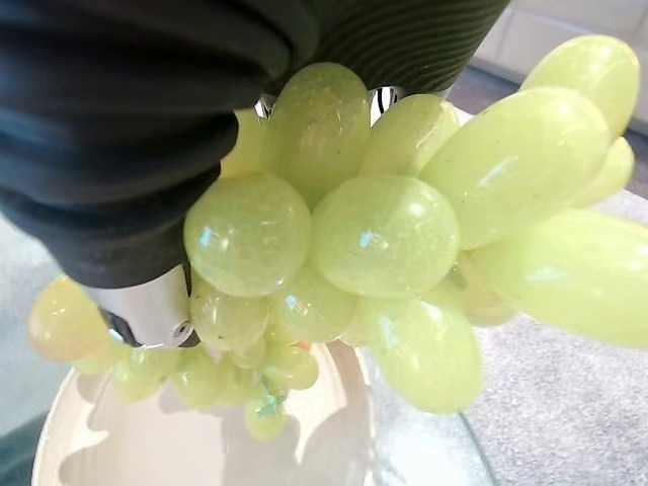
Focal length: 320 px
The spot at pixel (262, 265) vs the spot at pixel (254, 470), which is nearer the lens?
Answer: spot at pixel (262, 265)
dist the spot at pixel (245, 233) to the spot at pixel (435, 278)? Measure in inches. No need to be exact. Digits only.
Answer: 2
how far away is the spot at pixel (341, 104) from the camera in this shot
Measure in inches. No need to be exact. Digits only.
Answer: 3
